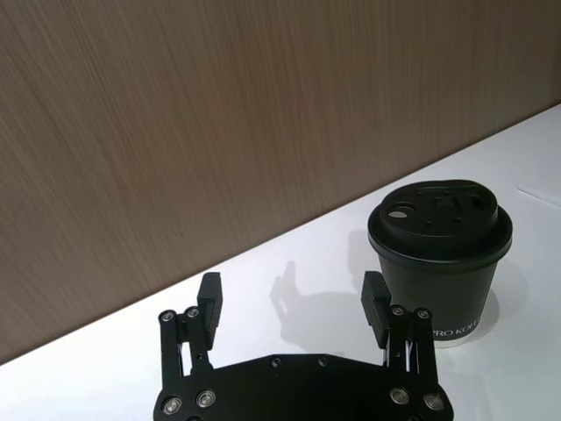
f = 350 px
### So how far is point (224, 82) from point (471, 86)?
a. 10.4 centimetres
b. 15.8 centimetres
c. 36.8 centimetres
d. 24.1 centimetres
c. 36.8 centimetres

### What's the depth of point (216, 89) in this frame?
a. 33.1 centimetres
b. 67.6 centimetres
a. 33.1 centimetres

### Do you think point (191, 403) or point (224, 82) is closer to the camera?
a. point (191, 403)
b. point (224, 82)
a. point (191, 403)

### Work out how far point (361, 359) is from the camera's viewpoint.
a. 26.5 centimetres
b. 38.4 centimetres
a. 26.5 centimetres

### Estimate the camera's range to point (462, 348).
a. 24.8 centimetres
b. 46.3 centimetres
a. 24.8 centimetres

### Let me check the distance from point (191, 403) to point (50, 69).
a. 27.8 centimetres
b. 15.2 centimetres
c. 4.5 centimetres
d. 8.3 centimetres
a. 27.8 centimetres

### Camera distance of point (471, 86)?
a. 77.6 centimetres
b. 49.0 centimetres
b. 49.0 centimetres

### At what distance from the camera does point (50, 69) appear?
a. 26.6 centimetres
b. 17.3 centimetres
a. 26.6 centimetres

